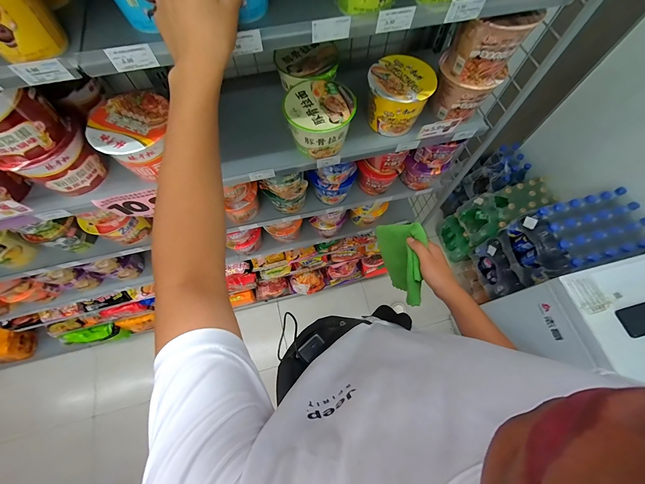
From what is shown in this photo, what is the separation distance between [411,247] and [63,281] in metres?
1.035

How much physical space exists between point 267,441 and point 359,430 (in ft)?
0.228

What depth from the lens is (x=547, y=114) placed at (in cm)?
157.1

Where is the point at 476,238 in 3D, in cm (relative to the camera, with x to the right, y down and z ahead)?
(81.0, -1.7, 146.2)

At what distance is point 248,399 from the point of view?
236 mm

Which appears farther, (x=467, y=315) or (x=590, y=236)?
(x=590, y=236)

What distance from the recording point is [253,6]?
0.367m

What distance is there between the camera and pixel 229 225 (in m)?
0.789

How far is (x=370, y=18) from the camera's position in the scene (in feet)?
1.250

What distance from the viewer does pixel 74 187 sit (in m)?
0.527

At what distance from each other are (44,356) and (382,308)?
168.6cm

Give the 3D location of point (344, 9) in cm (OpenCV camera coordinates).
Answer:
(3.1, -32.3, 38.6)

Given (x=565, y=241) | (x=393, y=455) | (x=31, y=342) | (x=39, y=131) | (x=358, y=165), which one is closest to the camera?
(x=393, y=455)

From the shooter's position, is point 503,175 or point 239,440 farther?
point 503,175

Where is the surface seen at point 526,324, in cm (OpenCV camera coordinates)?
(72.9, 29.5, 99.3)

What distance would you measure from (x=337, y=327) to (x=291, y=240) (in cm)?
56.1

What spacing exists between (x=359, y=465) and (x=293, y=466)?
1.70 inches

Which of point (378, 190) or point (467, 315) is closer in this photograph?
point (467, 315)

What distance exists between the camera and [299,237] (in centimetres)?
105.2

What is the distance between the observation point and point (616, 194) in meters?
1.078

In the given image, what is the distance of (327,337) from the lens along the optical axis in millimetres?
512

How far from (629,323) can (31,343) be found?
7.806 ft

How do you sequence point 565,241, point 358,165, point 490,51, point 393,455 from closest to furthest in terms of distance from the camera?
1. point 393,455
2. point 490,51
3. point 358,165
4. point 565,241
